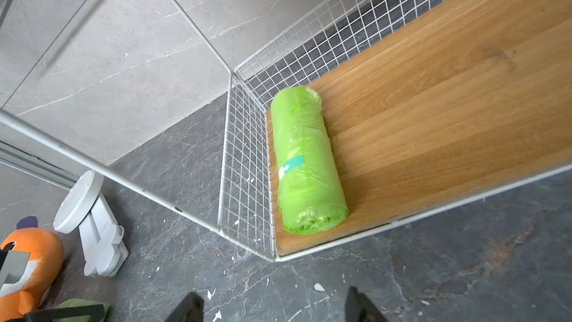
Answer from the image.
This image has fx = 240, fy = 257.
the light green soft plastic roll at (311, 199) distance from fingertips (inches): 3.5
in-plane offset from the gripper axis to the wooden board at (496, 93) (inches): right: 6.4, up: 2.0
the wooden board at (496, 93) depth along approach from the jaw tips (inches): 4.9
